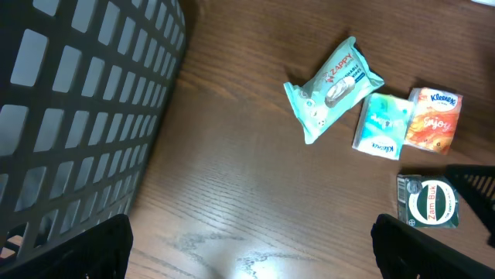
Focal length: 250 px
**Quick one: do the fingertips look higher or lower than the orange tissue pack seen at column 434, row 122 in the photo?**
lower

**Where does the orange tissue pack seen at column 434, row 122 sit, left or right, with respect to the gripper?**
right

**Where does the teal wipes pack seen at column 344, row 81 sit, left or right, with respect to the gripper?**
right

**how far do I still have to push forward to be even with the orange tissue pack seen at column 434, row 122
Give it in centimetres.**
20.7

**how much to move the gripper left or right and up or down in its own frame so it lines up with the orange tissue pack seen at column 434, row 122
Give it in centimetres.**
right by 22.2 / down by 4.1

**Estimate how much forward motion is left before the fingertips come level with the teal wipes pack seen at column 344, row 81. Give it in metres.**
0.226

